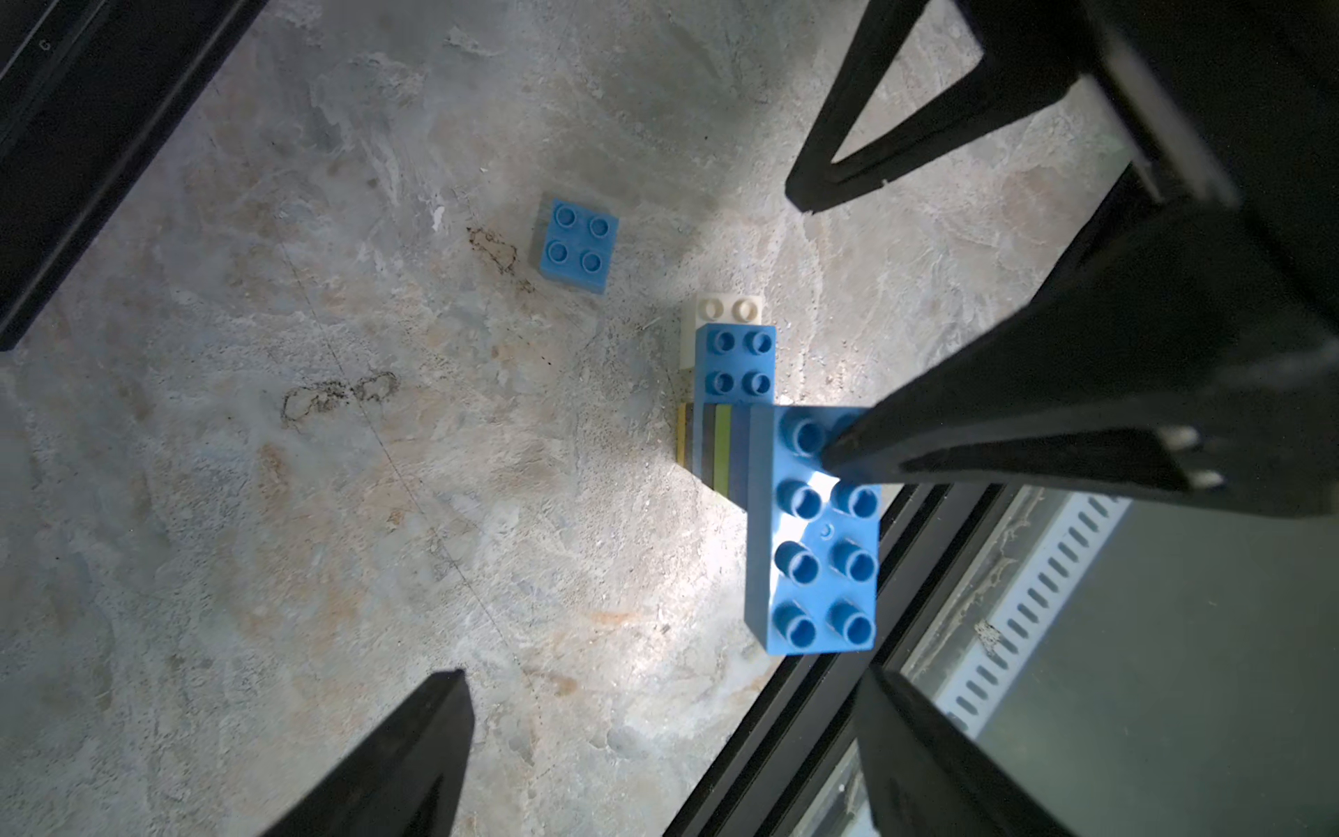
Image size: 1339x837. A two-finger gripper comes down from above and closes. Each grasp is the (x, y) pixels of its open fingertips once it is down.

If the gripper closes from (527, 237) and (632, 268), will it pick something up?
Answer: Yes

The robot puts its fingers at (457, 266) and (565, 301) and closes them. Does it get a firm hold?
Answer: No

